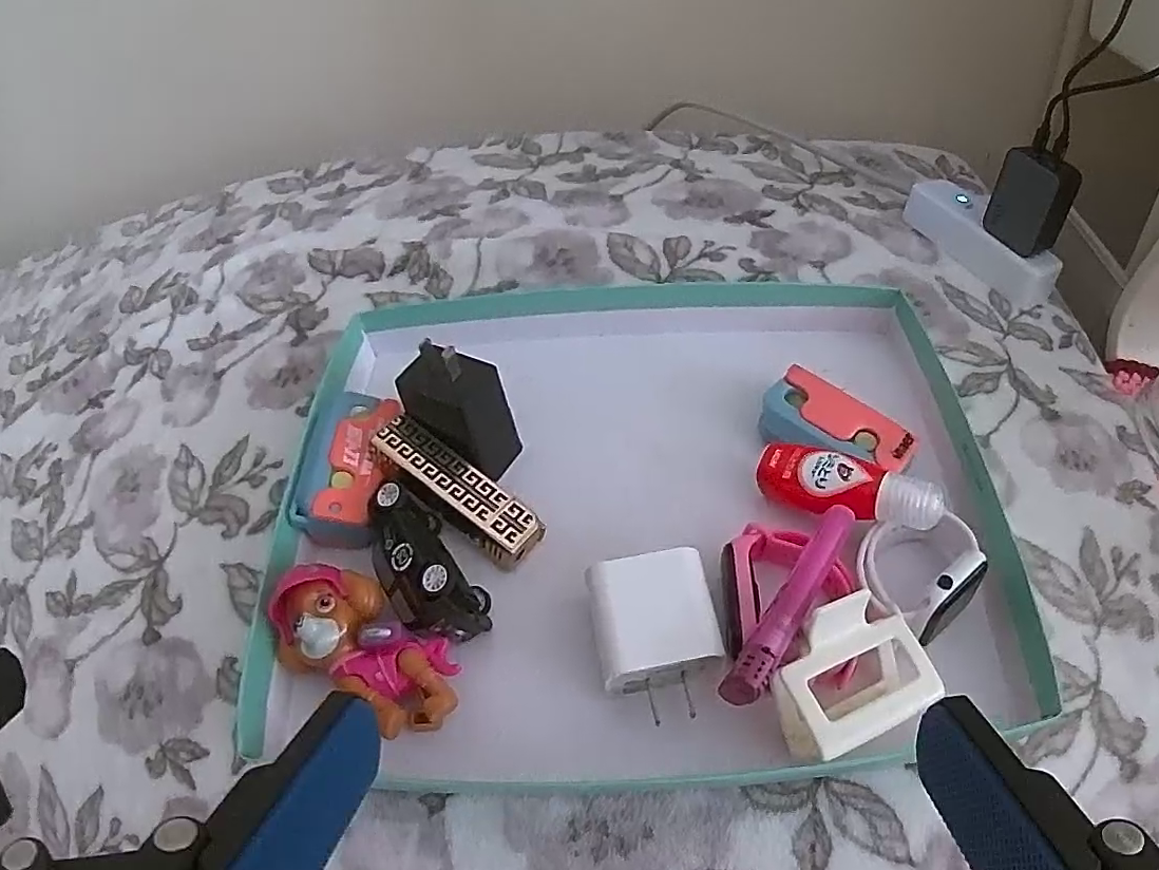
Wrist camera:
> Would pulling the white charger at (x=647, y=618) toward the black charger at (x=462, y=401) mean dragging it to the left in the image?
yes
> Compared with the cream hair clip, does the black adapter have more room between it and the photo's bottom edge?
yes
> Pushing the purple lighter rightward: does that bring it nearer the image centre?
no
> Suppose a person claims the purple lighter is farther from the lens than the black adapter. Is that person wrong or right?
wrong
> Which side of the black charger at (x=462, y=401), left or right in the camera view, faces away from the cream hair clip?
left
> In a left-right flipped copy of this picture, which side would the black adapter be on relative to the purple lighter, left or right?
left
